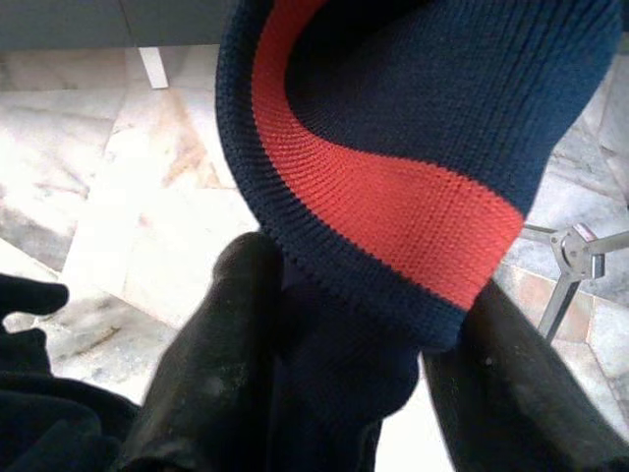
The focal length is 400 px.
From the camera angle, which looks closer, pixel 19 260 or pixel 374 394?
pixel 374 394

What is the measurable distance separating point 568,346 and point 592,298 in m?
0.13

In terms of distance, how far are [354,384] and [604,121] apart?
48.52 inches

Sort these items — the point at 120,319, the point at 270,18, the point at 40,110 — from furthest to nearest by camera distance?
the point at 40,110 → the point at 120,319 → the point at 270,18

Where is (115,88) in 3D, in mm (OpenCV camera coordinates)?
(-421, -318, 840)

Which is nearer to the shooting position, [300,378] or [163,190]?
[300,378]

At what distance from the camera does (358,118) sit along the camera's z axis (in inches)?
2.64

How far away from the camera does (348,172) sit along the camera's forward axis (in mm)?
65

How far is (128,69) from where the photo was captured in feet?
2.82

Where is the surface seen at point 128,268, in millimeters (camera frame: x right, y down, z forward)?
(-331, 57, 708)

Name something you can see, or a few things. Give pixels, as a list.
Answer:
- red band (393,196)

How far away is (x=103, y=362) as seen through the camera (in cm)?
64.2

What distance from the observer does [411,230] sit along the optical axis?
5.8 centimetres

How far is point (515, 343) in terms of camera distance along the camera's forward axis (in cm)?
6.2

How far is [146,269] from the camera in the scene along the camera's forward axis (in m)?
0.71

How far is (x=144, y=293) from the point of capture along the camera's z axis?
2.279 ft

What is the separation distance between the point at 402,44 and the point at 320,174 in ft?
0.08

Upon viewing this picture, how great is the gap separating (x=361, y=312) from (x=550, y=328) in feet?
2.18
